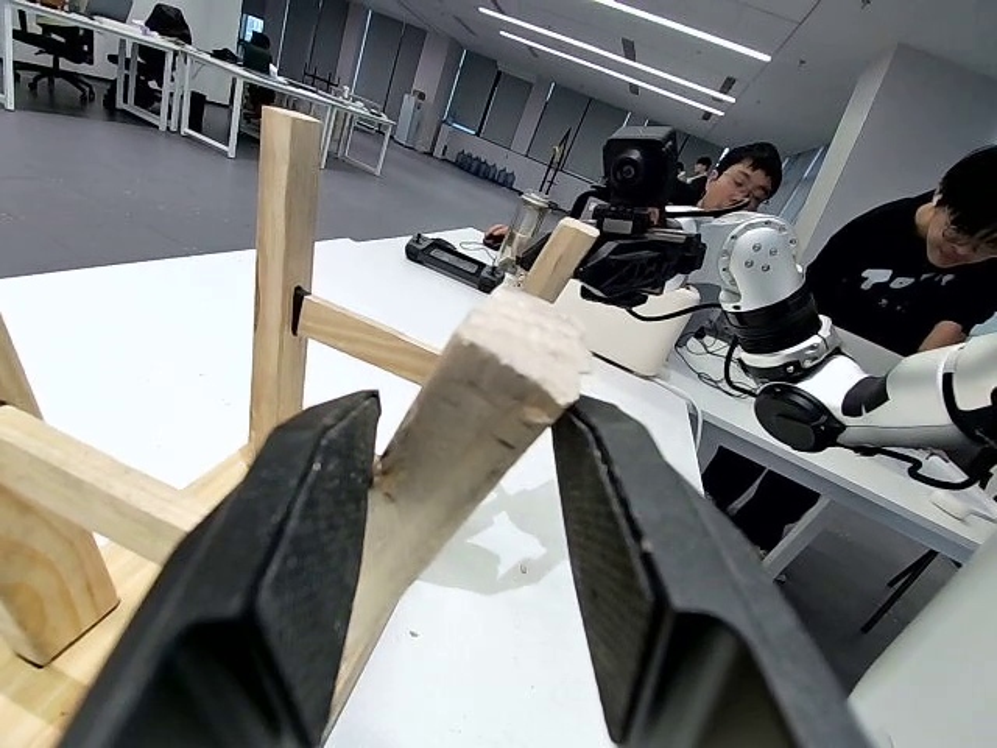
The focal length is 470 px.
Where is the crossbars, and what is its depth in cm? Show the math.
Pixel: (366, 335)
Edges: (356, 358), (371, 320)
Span in pixels = sqrt((371 - 356)^2 + (358 - 320)^2) = 41 px
Physical span ≈ 1.9 cm
Depth = focal length * physical span / span in pixels = 470 * 1.9 / 41 = 21.8 cm
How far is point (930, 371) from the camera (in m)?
0.364
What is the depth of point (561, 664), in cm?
30.1
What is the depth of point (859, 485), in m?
0.905
